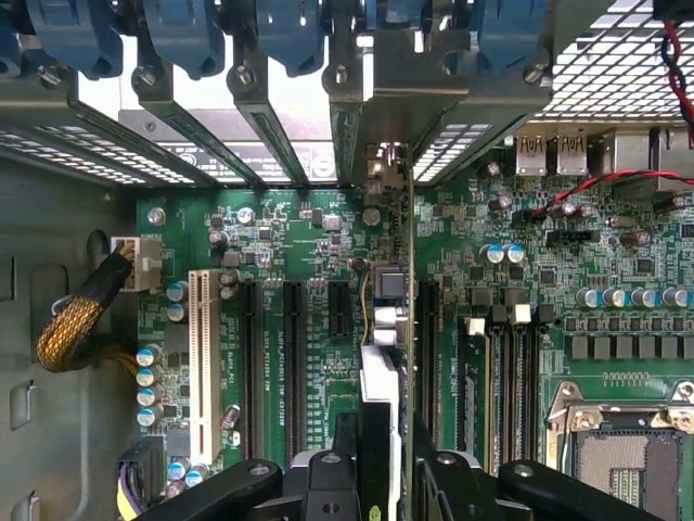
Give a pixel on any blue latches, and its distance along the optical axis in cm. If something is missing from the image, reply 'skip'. 184,33, 8cm
